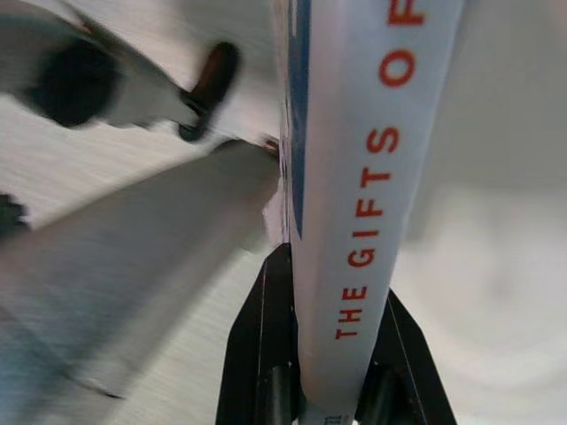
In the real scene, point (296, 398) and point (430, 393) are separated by 0.024 m, point to point.
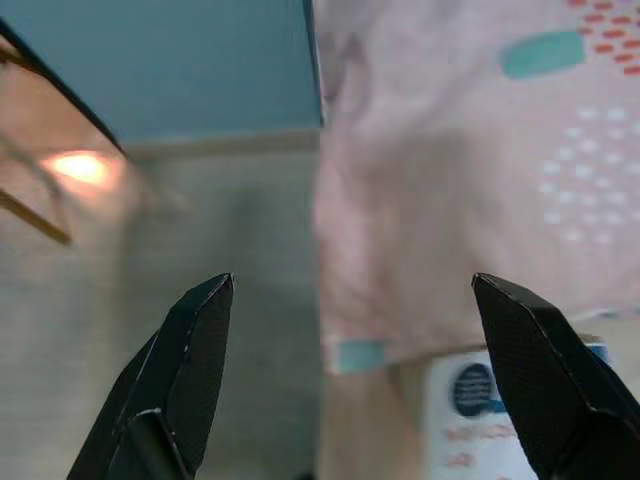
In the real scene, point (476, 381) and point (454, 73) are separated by 0.162 m, point to point.
